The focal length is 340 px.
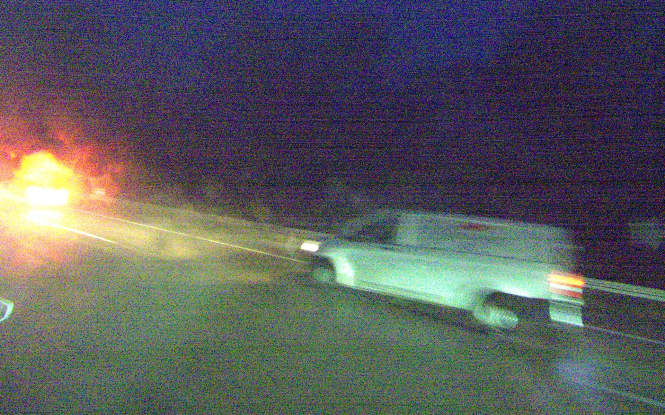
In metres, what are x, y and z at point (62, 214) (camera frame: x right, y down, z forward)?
(-12.87, -0.11, 16.22)

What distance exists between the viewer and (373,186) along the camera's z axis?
2069 cm

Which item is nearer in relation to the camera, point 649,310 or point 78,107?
point 649,310

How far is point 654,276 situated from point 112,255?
61.7 feet

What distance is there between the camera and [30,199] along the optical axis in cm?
1558

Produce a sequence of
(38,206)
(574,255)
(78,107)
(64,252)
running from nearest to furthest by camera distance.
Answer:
(574,255) → (64,252) → (38,206) → (78,107)

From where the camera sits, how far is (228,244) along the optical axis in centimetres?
1283

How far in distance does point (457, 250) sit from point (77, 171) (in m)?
52.7

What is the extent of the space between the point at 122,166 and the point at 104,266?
49.5 meters

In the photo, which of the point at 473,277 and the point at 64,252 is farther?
the point at 64,252

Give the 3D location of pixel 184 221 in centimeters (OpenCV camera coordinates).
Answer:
(-903, 28, 2060)

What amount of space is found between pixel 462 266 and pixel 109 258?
24.0 ft

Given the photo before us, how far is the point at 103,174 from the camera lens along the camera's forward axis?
47.2 metres

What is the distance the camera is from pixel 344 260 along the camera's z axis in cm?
679

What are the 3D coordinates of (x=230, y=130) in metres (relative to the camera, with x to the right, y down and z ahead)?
(-13.37, -10.80, 44.33)

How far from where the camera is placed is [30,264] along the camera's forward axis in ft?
19.7

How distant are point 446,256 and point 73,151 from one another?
5328 cm

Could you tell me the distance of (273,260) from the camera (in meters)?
10.3

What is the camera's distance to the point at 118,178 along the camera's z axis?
140ft

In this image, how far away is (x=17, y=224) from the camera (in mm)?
10700

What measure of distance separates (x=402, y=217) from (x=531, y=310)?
8.20ft

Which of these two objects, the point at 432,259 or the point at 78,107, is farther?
the point at 78,107

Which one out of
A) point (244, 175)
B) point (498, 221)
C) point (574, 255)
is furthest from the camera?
point (244, 175)
